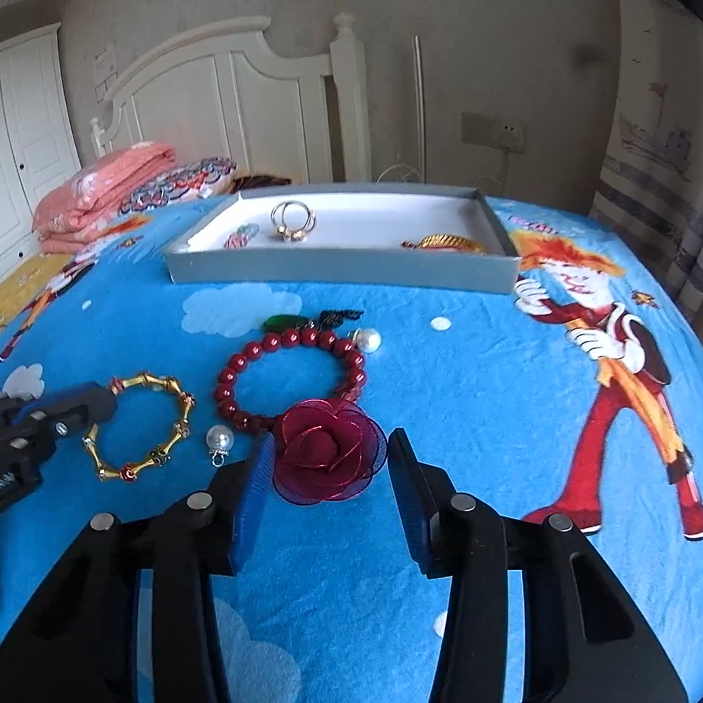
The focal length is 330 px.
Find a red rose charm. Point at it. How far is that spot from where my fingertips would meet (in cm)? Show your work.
Where the fingertips would meet: at (333, 449), depth ≈ 12.9 cm
Red rose charm: at (329, 445), depth ≈ 11.1 cm
Forward = object depth − fingertip depth = 11.1 − 12.9 = -1.8 cm
Right of the fingertips ≈ -0.1 cm
Down from the fingertips ≈ -0.7 cm
Total distance = √(forward² + right² + down²) = √((-1.8)² + (-0.1)² + (-0.7)²) = 1.9 cm
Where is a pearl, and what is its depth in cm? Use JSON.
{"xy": [369, 340], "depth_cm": 18.6}
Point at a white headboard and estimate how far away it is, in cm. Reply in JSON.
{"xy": [212, 91], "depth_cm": 82.7}
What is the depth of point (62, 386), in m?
0.197
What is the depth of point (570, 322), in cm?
19.4
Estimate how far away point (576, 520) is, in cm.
10.6
